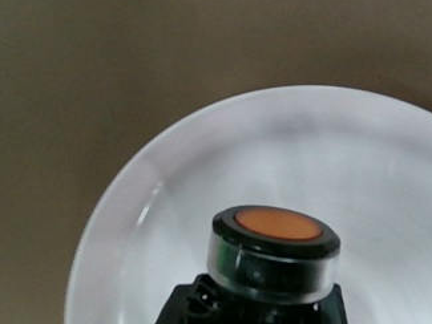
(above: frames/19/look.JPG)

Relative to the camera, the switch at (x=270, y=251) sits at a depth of 12.8cm.
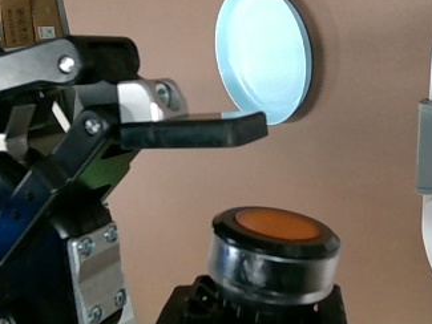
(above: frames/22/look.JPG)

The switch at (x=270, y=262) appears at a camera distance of 12.5cm.
